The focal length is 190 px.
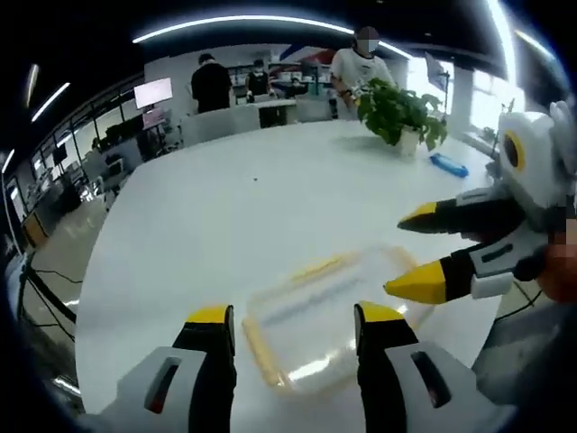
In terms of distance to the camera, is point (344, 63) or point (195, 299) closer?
point (195, 299)

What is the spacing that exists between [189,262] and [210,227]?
0.087 m

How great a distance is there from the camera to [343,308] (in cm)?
21.7

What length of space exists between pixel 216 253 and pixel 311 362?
218 mm

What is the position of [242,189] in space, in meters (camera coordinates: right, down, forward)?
(-0.125, -0.065, 0.450)

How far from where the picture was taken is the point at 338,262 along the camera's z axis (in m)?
0.275

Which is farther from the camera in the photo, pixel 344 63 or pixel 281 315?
pixel 344 63

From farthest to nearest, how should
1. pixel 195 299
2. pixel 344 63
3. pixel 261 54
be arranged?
pixel 261 54
pixel 344 63
pixel 195 299

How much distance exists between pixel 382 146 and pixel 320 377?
2.743 ft

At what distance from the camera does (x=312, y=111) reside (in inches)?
85.36

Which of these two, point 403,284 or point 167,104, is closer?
point 403,284

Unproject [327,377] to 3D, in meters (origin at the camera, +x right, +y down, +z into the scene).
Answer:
(0.036, 0.173, 0.149)

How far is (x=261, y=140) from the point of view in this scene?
2.641 ft

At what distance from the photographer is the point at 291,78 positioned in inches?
158.19

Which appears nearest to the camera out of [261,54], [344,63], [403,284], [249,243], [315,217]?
[403,284]

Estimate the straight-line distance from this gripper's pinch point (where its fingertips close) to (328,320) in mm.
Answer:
120

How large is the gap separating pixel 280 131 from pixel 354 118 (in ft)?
2.444

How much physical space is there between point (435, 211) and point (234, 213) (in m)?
0.347

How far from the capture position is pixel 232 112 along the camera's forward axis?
0.910 meters

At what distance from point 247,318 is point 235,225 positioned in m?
0.184

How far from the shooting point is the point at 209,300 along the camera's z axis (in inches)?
8.84

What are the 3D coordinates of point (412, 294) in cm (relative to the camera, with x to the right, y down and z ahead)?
(8.1, 5.3, 10.5)

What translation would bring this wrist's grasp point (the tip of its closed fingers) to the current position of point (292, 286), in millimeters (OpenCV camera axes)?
(0, 44, 123)

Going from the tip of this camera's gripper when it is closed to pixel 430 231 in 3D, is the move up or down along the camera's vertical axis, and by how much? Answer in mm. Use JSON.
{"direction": "up", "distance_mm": 35}

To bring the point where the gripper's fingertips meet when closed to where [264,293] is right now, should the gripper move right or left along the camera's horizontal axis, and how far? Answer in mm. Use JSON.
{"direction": "left", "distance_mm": 37}

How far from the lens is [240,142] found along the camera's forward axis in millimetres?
805

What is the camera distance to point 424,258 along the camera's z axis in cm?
26.8
